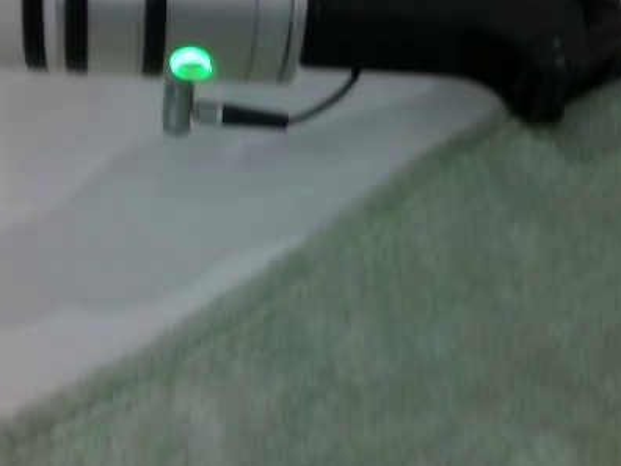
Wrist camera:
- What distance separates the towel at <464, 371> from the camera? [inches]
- 12.0 in
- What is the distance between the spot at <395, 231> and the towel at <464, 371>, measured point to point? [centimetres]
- 6.5 cm
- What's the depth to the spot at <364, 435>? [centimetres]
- 30.2 cm
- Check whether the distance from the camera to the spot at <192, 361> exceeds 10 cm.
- yes
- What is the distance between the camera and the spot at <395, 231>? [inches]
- 13.7 in
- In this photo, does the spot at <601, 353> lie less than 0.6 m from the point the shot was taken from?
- yes
